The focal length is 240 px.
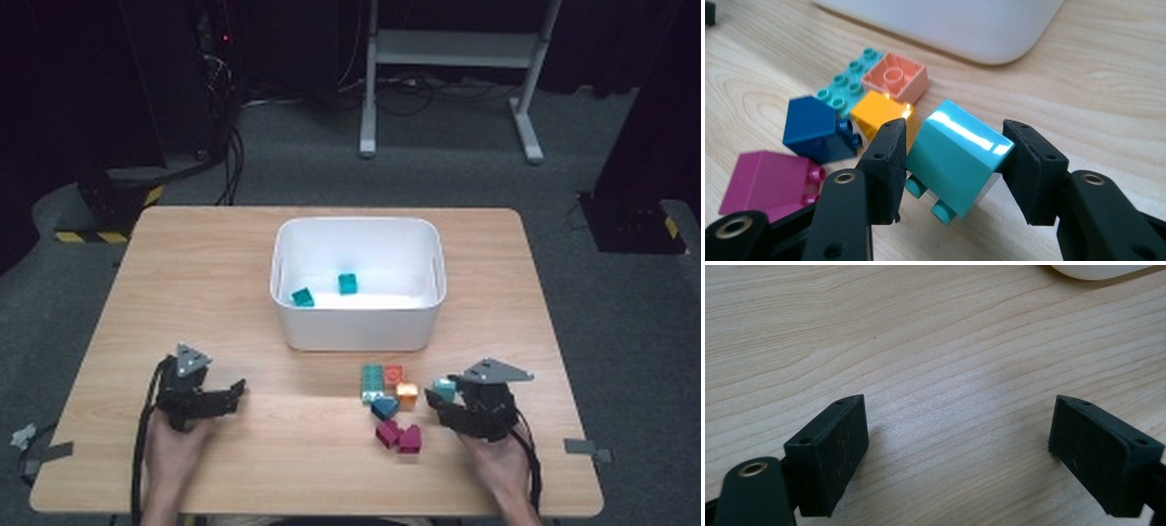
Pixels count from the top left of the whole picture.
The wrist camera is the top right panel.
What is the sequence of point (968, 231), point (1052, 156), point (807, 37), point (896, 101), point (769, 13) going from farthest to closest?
point (769, 13) > point (807, 37) > point (896, 101) > point (968, 231) > point (1052, 156)

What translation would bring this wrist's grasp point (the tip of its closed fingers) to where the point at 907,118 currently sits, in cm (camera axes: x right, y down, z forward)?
(-2.2, -1.3, 0.4)

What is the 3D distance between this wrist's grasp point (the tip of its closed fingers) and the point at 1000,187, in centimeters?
4.2

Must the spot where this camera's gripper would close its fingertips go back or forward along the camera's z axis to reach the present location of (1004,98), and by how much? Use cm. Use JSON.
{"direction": "forward", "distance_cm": 5.1}

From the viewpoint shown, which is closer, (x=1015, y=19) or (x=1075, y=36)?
(x=1015, y=19)

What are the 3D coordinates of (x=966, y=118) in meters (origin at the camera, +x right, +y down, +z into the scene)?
(0.012, -0.004, 0.089)

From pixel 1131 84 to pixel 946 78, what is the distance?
12.7cm

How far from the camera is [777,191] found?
118 mm

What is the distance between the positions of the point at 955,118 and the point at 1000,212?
66 millimetres

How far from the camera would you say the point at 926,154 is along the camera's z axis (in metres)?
0.091

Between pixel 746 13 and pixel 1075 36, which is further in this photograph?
pixel 746 13

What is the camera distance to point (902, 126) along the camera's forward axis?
9.5cm

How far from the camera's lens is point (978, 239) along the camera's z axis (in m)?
0.119

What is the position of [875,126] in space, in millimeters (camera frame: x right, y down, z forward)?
(-31, -2, 123)

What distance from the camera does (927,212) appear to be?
129mm

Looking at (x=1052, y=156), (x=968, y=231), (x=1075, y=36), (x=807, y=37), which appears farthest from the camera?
(x=807, y=37)

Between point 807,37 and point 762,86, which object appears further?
point 807,37

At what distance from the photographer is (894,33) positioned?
21.3 centimetres

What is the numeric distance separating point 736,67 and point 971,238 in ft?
0.802

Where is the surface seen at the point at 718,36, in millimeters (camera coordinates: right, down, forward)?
(-220, -96, 239)

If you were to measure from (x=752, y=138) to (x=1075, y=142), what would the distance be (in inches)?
8.50

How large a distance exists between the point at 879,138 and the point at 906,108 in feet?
0.138

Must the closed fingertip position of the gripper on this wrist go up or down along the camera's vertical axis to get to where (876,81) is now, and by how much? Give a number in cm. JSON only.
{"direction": "up", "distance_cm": 4.0}

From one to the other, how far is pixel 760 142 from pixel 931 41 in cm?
14.2

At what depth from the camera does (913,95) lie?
15.6 centimetres

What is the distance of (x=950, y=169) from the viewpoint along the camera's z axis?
8.7cm

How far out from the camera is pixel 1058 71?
0.564 ft
